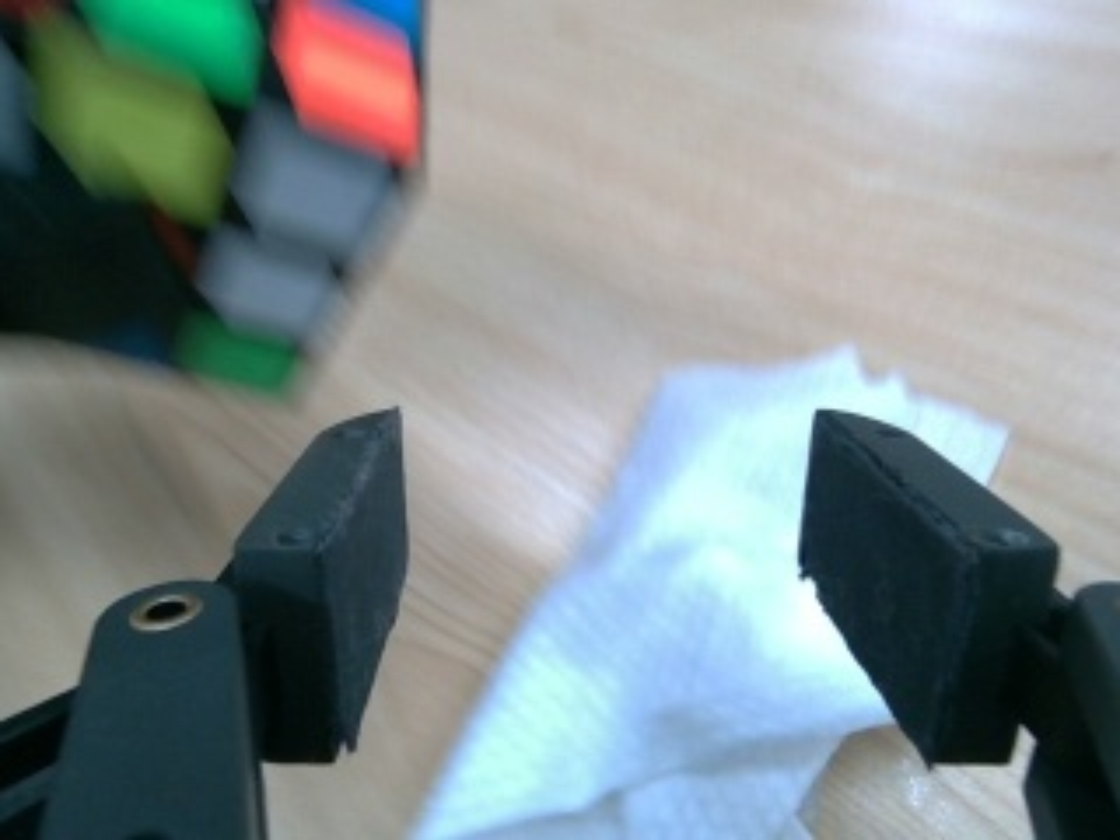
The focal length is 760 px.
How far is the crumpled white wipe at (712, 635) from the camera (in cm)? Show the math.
True span ~ 6.5 cm
Opposite edges: (576, 560), (876, 725)
Apparent span = sqrt((876 - 576)**2 + (725 - 560)**2) = 342 px
Distance = focal length * true span / apparent span = 760 * 6.5 / 342 = 14.4 cm
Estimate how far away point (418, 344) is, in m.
0.22
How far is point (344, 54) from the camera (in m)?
0.08
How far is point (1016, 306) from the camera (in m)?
0.18
